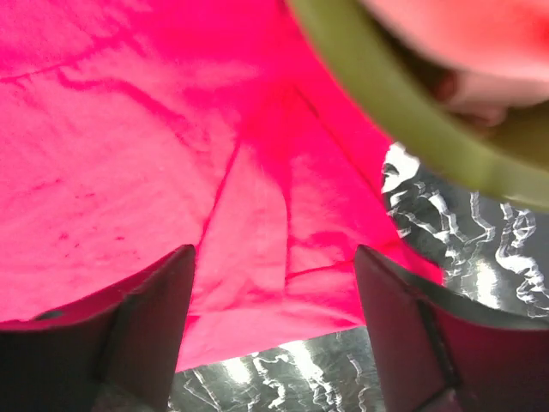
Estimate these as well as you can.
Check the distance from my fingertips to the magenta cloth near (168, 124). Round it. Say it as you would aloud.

fourteen centimetres

